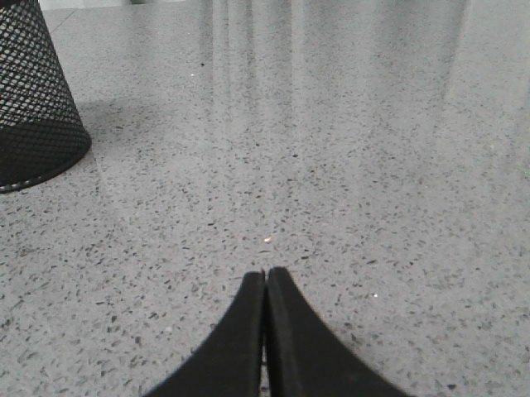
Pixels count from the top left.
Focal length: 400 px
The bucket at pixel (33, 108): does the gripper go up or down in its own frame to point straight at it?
up
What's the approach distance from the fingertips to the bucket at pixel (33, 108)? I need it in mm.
129 millimeters
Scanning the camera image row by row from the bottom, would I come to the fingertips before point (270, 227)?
yes
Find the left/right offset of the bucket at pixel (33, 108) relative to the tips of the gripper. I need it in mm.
left: 128 millimeters
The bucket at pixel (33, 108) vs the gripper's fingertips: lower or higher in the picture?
higher
